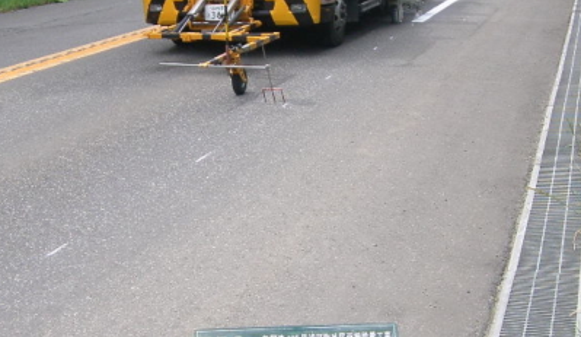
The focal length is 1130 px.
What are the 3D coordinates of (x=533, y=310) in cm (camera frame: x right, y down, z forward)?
(121, 70, 562)

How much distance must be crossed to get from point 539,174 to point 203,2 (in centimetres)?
564

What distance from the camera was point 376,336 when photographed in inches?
170

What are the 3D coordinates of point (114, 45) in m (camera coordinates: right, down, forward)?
(-2.28, -1.58, 14.57)

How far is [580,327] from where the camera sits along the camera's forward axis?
5.25 metres

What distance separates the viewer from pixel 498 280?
6080 mm

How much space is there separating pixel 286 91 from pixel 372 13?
291 inches

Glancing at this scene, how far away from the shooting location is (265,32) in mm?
14403

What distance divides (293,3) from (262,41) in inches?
60.1

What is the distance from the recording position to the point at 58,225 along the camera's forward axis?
7006 millimetres

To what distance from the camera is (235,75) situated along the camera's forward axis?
11.0m

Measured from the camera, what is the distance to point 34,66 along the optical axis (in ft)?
42.4

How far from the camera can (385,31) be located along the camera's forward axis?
16.3 metres

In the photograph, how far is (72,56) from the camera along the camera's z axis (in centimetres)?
1366

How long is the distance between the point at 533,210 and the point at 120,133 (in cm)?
377

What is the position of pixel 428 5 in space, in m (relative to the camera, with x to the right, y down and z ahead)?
(2.52, -2.97, 20.49)
